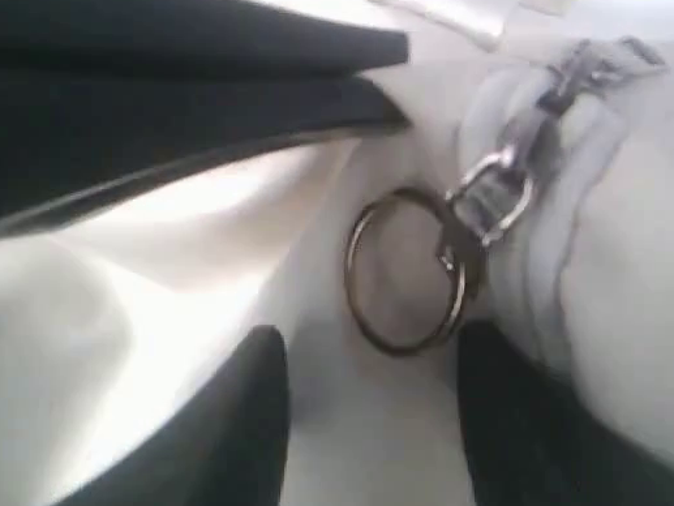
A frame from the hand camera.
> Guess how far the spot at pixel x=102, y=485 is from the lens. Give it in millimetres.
It's about 75 mm away.
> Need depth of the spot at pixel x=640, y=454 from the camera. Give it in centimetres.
Looks like 7.5 cm.
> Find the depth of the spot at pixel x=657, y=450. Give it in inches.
It's 3.2 in away.
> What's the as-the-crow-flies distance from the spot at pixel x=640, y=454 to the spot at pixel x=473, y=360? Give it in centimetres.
Somewhere around 3.3 cm.
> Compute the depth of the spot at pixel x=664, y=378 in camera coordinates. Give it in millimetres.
Around 81 mm.
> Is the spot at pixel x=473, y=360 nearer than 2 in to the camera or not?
nope
